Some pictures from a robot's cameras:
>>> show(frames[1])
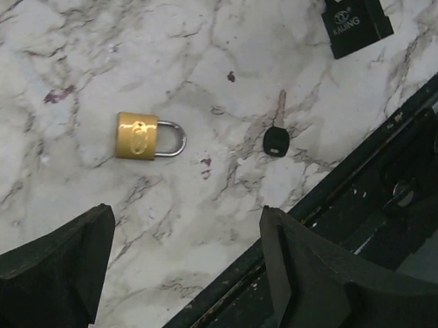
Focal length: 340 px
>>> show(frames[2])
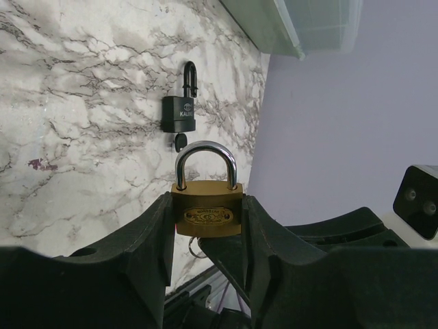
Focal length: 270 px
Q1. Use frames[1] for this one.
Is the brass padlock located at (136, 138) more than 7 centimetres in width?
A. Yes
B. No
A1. B

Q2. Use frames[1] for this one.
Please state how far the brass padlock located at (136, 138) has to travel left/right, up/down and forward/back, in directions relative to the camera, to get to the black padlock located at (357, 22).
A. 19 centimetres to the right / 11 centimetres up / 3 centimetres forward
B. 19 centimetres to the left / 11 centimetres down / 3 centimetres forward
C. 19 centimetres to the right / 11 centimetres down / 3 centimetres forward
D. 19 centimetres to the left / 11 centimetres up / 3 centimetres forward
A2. A

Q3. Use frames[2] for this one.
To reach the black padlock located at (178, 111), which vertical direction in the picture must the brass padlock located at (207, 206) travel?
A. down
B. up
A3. B

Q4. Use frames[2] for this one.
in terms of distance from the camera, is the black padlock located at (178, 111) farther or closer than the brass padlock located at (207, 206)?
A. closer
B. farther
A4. B

